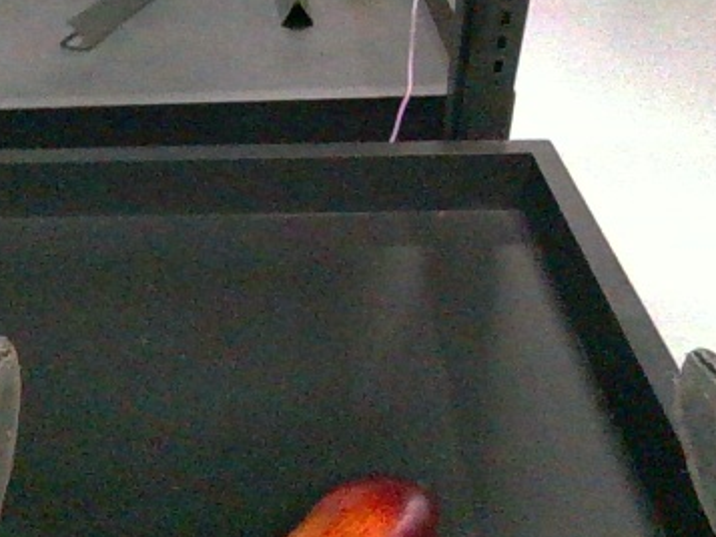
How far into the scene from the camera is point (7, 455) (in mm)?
93

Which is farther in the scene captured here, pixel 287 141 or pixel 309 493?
pixel 287 141

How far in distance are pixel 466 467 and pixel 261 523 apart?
0.151 metres

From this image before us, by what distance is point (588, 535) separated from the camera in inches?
21.65

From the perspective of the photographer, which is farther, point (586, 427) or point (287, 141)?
point (287, 141)

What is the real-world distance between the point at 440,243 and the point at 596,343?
0.634 ft

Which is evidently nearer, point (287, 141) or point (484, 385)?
point (484, 385)

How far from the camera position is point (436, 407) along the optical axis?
63.7 centimetres

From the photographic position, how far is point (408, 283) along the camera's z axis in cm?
75.5

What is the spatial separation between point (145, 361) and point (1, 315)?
150 mm

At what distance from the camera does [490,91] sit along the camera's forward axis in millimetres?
800

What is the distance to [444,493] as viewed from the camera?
0.568 metres

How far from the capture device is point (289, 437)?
0.601 m

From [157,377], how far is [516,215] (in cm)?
40.6

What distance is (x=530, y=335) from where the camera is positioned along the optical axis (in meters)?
0.708

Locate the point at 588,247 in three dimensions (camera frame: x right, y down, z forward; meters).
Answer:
(0.194, -0.019, 0.699)

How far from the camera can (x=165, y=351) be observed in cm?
66.8

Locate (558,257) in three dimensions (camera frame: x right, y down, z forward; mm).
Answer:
(180, -11, 747)

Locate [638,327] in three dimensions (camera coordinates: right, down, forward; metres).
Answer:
(0.207, 0.042, 0.621)

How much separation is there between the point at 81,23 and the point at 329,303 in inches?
26.31

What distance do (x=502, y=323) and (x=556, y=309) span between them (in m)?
0.055
